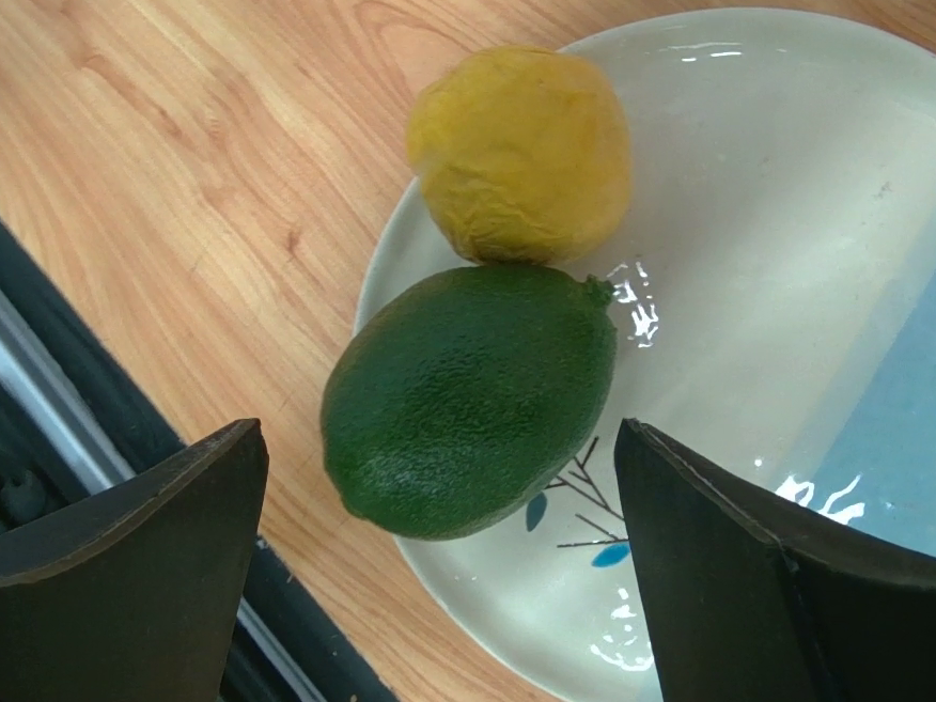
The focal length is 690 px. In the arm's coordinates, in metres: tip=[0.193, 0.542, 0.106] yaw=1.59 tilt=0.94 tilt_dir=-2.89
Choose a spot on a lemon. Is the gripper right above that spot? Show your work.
Lemon: at (517, 153)
Going straight down, the gripper lands at: (453, 436)
Gap right in the image ≈ 0.014 m
Gap up in the image ≈ 0.066 m
Image right, in the arm's axes = (cos(yaw), sin(yaw)) = (cos(1.59), sin(1.59)) = (-0.019, 1.000)
Image up, in the arm's axes = (-sin(yaw), cos(yaw)) = (-1.000, -0.019)
Move = gap right × image right + gap up × image up = 0.014 × (-0.019, 1.000) + 0.066 × (-1.000, -0.019) = (-0.066, 0.013) m
Target = tip + move = (0.193, 0.542) + (-0.066, 0.013) = (0.127, 0.555) m
Distance to move = √((-0.066)² + 0.013²) = 0.067 m
Lined up (within 0.02 m)? 0.067 ≥ 0.02, so no
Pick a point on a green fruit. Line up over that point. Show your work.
Green fruit: at (469, 400)
Going straight down, the gripper lands at: (453, 436)
Gap right in the image ≈ 0.003 m
Gap up in the image ≈ 0.008 m
Image right, in the arm's axes = (cos(yaw), sin(yaw)) = (cos(1.59), sin(1.59)) = (-0.019, 1.000)
Image up, in the arm's axes = (-sin(yaw), cos(yaw)) = (-1.000, -0.019)
Move = gap right × image right + gap up × image up = 0.003 × (-0.019, 1.000) + 0.008 × (-1.000, -0.019) = (-0.008, 0.003) m
Target = tip + move = (0.193, 0.542) + (-0.008, 0.003) = (0.185, 0.545) m
Distance to move = √((-0.008)² + 0.003²) = 0.009 m
Lined up to begin with (within 0.02 m)? 0.009 < 0.02, so yes
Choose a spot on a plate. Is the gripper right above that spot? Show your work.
Plate: at (826, 220)
Going straight down, the gripper lands at: (453, 436)
Gap right in the image ≈ 0.090 m
Gap up in the image ≈ 0.056 m
Image right, in the arm's axes = (cos(yaw), sin(yaw)) = (cos(1.59), sin(1.59)) = (-0.019, 1.000)
Image up, in the arm's axes = (-sin(yaw), cos(yaw)) = (-1.000, -0.019)
Move = gap right × image right + gap up × image up = 0.090 × (-0.019, 1.000) + 0.056 × (-1.000, -0.019) = (-0.058, 0.089) m
Target = tip + move = (0.193, 0.542) + (-0.058, 0.089) = (0.135, 0.631) m
Distance to move = √((-0.058)² + 0.089²) = 0.106 m
Lined up (within 0.02 m)? 0.106 ≥ 0.02, so no
